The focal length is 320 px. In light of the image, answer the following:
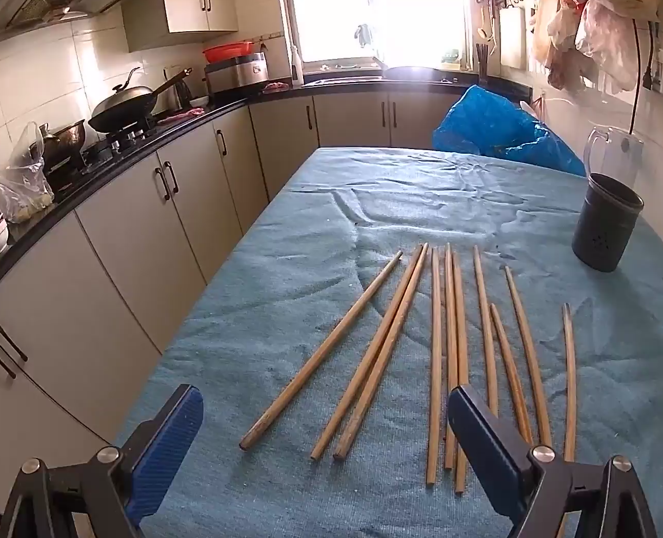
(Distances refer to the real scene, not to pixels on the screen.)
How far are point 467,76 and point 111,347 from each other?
88.50 inches

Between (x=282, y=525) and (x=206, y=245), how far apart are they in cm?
129.7

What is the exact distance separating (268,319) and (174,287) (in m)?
0.99

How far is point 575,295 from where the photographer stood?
262mm

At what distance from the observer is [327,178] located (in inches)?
20.29

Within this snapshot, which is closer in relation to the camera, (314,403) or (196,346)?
(314,403)

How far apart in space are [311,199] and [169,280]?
84.8cm

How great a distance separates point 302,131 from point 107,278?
1.20m

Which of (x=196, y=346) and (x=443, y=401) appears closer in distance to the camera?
(x=443, y=401)

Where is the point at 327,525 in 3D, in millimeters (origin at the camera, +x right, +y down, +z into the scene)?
(-2, 145, 135)

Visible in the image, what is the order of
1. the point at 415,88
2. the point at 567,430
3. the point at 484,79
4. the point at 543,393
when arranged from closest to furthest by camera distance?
1. the point at 567,430
2. the point at 543,393
3. the point at 415,88
4. the point at 484,79

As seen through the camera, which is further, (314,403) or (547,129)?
(547,129)

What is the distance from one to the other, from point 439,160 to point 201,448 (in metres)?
0.60

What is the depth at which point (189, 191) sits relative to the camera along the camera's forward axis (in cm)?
114.4

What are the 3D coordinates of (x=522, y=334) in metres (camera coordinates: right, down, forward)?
(0.164, 0.053, 0.230)

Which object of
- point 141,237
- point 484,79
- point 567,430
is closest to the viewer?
point 567,430

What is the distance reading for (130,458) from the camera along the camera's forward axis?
0.196ft

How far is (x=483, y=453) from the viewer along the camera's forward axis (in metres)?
0.07

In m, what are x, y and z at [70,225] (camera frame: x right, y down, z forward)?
(-0.687, -0.136, 0.618)

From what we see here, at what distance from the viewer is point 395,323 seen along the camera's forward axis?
250 millimetres

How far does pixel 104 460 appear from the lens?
0.182ft

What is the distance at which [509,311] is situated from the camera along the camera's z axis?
256 millimetres

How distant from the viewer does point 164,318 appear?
1040mm
